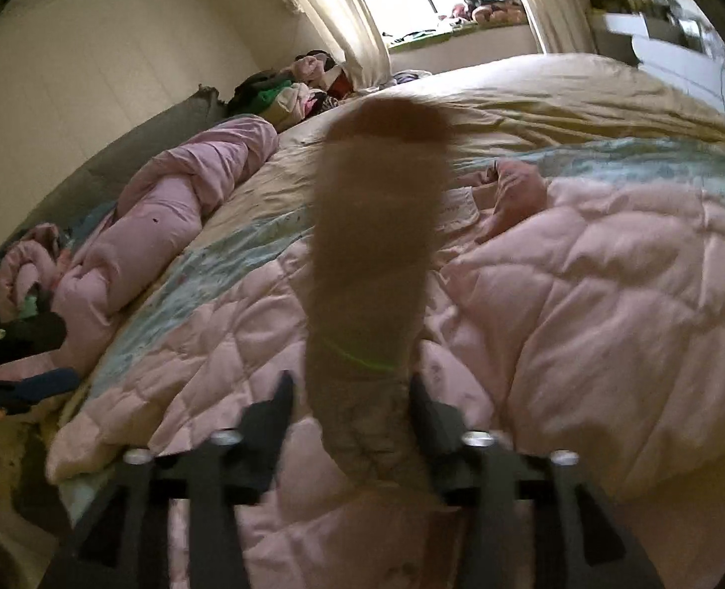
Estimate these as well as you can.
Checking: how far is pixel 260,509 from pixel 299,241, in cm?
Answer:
28.3 cm
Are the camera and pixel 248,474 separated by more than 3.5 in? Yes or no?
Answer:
no
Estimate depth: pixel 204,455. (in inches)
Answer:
2.4 in
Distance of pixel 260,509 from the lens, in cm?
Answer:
14.5 cm
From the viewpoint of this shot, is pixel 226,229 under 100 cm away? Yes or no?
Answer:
yes
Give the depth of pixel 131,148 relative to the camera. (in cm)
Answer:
116.1 cm
